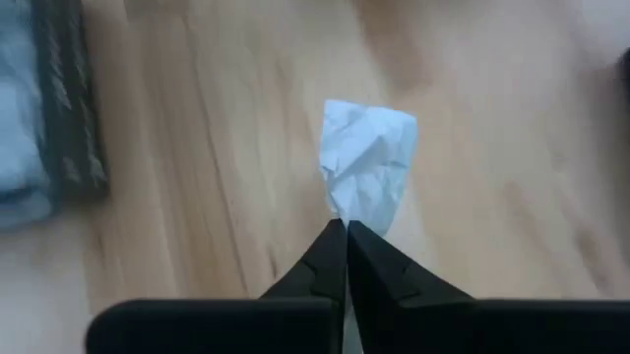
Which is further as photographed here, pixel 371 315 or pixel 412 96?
pixel 412 96

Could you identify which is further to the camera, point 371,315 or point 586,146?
point 586,146

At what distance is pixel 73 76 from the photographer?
16.5cm

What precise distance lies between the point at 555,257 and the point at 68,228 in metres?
0.26

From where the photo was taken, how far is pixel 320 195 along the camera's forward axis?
0.553 ft

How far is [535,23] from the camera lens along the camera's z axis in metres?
0.19

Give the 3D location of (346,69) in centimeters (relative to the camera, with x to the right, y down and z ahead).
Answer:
(1.7, -6.2, 18.0)

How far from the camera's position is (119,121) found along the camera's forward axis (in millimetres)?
172

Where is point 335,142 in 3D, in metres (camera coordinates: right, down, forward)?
(0.007, -0.013, 0.116)

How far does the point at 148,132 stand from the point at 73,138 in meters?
0.03

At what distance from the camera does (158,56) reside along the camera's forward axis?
0.18 metres

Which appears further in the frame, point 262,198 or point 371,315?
point 262,198

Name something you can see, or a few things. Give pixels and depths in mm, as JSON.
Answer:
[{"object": "small crumpled white packet", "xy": [369, 157], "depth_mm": 114}]

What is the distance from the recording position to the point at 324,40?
0.599 ft

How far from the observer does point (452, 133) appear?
0.17m

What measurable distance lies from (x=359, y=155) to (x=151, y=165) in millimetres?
118

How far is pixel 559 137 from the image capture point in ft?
0.58
